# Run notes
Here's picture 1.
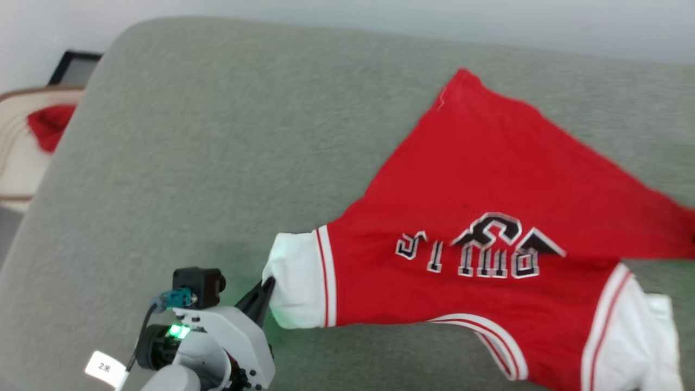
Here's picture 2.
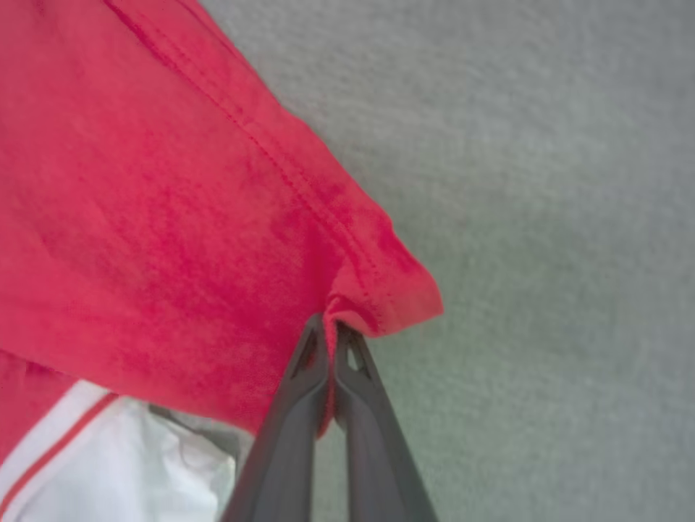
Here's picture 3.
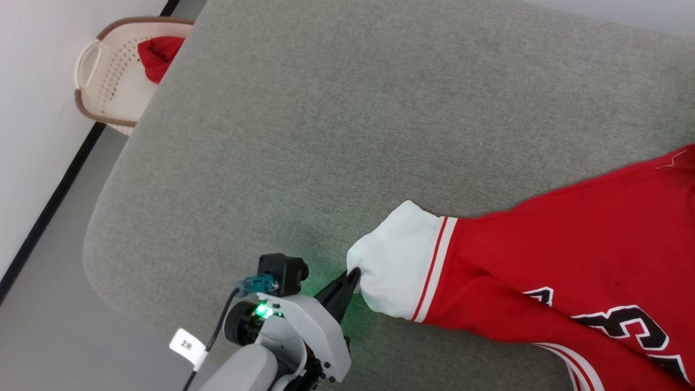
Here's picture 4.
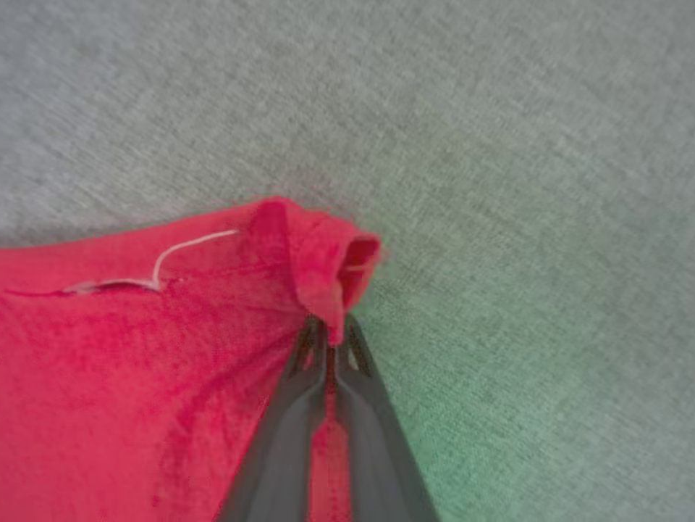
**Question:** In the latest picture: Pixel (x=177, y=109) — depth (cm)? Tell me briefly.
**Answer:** Around 8.9 centimetres.

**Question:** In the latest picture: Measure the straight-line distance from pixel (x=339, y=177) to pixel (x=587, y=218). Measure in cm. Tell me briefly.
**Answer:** About 6.0 centimetres, straight-line.

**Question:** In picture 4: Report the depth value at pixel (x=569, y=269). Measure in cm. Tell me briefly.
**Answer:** Pixel (x=569, y=269) sits about 9.0 centimetres away.

